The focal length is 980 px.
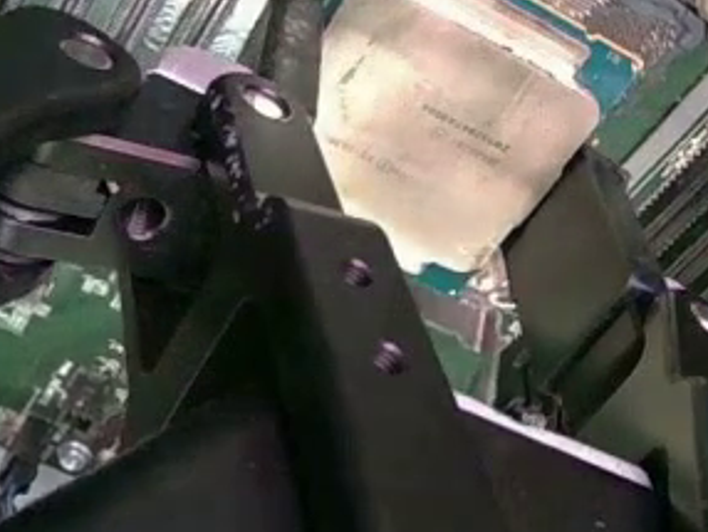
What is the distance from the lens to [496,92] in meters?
0.145

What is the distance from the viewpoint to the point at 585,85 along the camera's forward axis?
149 millimetres

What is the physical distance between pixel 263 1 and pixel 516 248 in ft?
0.196

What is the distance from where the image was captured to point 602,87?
153mm

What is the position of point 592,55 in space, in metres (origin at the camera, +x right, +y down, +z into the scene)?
(0.037, -0.033, 0.149)

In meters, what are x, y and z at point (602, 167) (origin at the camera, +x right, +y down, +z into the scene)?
(0.039, -0.016, 0.151)

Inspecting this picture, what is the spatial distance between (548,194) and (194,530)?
0.334 ft

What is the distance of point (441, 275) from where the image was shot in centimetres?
16.8

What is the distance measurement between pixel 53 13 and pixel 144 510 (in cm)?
6.5

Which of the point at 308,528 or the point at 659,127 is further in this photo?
the point at 659,127

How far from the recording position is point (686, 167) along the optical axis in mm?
184

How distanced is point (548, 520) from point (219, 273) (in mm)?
40

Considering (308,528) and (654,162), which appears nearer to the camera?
(308,528)

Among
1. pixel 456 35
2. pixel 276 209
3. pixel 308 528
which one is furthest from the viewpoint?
pixel 456 35

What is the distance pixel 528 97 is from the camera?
14.5 cm

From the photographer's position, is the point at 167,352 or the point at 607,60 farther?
the point at 607,60

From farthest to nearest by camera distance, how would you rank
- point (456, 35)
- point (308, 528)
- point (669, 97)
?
1. point (669, 97)
2. point (456, 35)
3. point (308, 528)

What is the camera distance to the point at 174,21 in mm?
166

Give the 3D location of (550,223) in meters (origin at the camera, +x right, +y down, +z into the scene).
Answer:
(0.031, -0.007, 0.154)

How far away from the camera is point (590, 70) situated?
0.150 meters

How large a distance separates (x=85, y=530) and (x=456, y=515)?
0.083 feet

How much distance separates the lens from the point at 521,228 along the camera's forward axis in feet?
0.528

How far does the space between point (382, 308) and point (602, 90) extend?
8.2cm
